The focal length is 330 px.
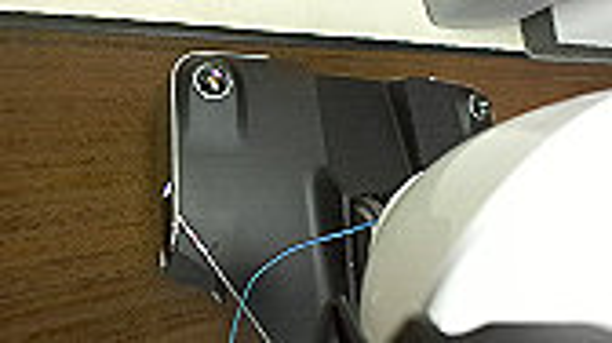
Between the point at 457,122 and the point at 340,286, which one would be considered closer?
the point at 340,286

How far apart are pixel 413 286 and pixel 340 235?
279 mm

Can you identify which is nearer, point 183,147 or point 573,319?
point 573,319

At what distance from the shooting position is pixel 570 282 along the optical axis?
0.13 metres

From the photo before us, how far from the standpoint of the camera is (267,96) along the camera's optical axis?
0.51 metres

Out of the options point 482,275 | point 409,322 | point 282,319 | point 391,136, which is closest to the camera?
point 409,322

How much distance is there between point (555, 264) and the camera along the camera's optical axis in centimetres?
12.7

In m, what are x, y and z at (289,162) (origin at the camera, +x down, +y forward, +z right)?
(-0.014, 0.492, -0.024)

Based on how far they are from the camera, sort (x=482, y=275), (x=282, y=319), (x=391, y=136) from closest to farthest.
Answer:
(x=482, y=275)
(x=282, y=319)
(x=391, y=136)

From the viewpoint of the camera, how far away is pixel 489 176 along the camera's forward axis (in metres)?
0.14

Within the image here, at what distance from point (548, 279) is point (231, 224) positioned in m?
0.37

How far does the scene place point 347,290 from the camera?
1.441 ft

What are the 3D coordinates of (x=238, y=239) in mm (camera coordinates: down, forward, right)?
(89, 435, -89)

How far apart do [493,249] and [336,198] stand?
339mm

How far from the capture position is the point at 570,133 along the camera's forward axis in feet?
0.44

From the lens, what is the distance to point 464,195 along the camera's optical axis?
148 mm

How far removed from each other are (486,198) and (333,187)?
13.47 inches

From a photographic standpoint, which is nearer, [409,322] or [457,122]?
[409,322]

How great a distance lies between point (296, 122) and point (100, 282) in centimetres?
42.3

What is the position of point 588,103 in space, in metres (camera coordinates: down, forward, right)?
(-0.030, 0.149, 0.127)

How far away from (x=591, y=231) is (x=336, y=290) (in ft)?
1.16

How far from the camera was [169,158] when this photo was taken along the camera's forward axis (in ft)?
1.52

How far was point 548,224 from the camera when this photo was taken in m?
0.13
